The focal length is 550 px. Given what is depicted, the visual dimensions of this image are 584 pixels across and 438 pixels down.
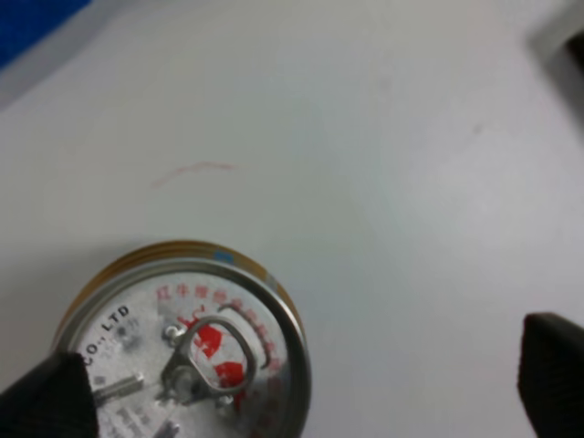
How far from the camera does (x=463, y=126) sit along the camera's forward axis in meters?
0.221

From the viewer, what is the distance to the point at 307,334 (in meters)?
0.206

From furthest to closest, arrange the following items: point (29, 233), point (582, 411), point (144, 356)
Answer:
point (29, 233) → point (144, 356) → point (582, 411)

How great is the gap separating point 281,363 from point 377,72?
0.430ft

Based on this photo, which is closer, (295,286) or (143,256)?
(143,256)

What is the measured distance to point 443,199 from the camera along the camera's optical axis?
0.218 meters

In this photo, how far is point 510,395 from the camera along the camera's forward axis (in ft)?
0.713

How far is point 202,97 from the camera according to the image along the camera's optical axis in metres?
0.205

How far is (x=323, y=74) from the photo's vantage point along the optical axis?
0.213m

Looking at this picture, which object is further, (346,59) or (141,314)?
(346,59)

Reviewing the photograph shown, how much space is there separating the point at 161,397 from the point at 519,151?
6.71 inches

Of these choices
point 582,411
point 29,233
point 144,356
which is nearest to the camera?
point 582,411

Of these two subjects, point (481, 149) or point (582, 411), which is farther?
point (481, 149)

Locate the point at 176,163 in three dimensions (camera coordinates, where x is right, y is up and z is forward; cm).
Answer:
(-4.2, 1.9, 20.2)

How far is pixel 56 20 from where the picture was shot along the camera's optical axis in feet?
0.583

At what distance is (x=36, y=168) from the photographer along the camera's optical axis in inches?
7.63

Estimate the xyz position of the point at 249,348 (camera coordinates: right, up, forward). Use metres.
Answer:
(-0.009, -0.030, 0.127)

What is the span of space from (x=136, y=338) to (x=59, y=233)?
0.087 meters

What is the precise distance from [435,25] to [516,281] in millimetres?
106

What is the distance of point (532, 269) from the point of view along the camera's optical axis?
0.222 metres

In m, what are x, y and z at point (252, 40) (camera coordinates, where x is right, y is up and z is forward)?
(-0.015, 0.066, 0.209)

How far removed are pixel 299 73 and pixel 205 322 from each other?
118 millimetres
